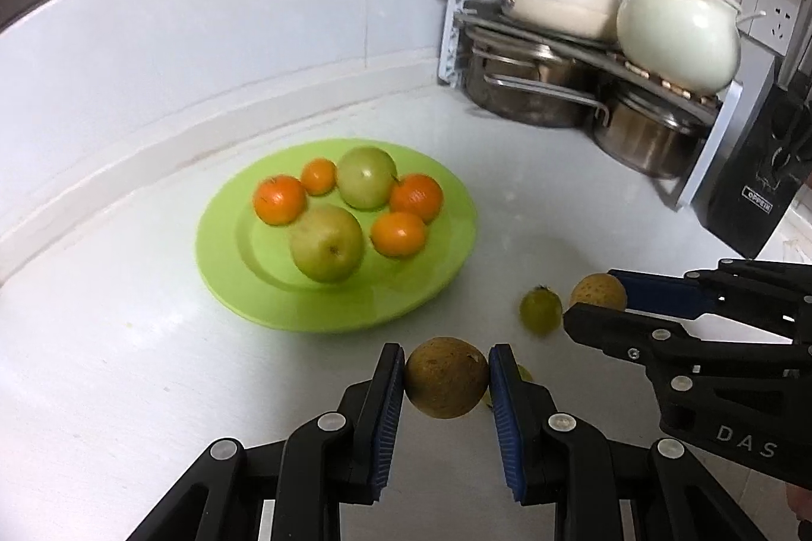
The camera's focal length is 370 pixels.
Find the true width of the small green fruit @ x=541, y=310. (in metres) Format: JSON
=> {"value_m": 0.030}
What's the camera's distance to the brown fruit @ x=446, y=376 (metres)? Format: JSON
=> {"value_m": 0.107}
i need the depth for the small green fruit @ x=541, y=310
(in metres) Format: JSON
=> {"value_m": 0.221}
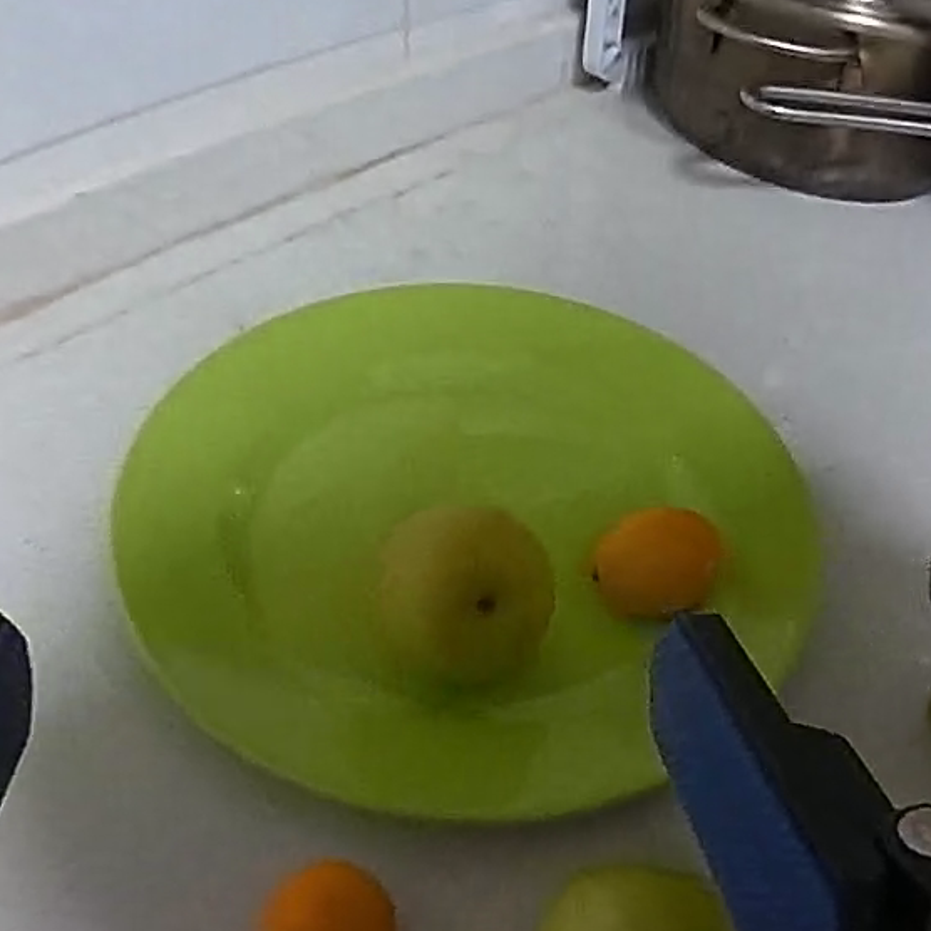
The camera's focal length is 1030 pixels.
Find the true width of the yellow-green pear. (in metres) Format: JSON
=> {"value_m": 0.048}
What's the camera's distance to the yellow-green pear (metres)? Format: JSON
=> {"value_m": 0.256}
i need the depth for the small orange
(in metres) Format: JSON
=> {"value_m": 0.279}
